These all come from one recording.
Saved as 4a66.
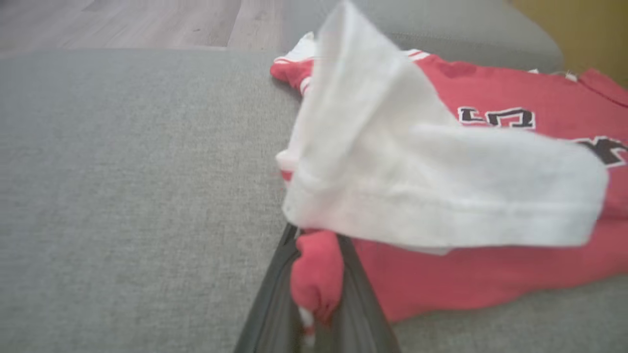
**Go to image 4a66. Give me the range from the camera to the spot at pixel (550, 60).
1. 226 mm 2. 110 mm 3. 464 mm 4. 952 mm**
3. 464 mm

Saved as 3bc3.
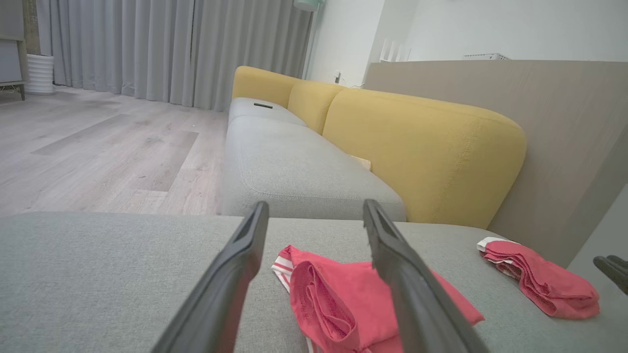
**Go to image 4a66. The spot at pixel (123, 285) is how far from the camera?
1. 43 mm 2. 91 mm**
2. 91 mm

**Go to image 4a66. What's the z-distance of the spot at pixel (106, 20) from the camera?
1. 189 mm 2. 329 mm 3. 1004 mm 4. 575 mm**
3. 1004 mm

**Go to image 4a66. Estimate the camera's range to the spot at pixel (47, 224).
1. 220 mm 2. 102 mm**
2. 102 mm

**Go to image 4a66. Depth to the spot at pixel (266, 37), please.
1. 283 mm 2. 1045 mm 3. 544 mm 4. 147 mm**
2. 1045 mm

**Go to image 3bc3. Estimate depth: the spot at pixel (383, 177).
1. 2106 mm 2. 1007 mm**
2. 1007 mm

